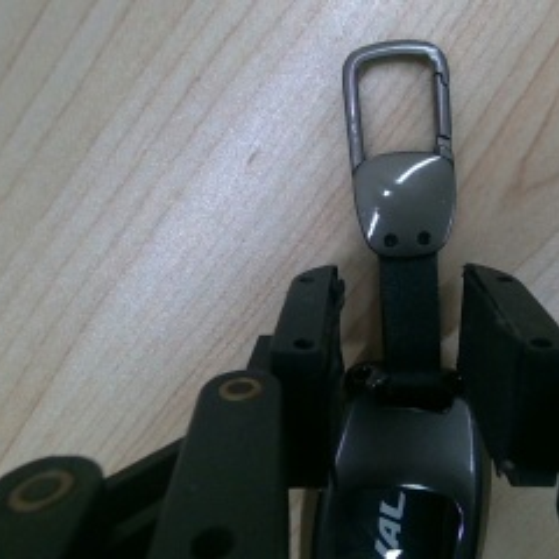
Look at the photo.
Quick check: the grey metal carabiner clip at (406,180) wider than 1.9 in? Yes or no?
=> No
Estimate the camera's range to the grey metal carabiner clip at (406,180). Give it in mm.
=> Around 98 mm.
